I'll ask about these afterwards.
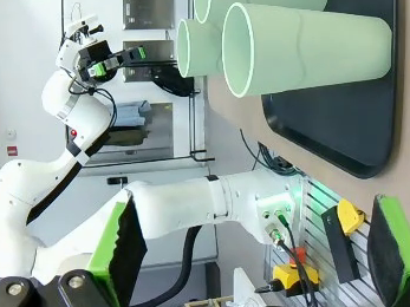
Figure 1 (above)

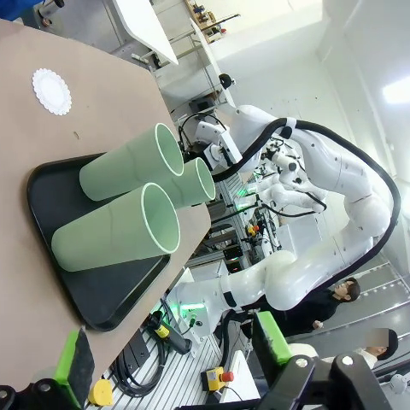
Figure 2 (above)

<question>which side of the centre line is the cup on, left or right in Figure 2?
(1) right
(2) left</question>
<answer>(2) left</answer>
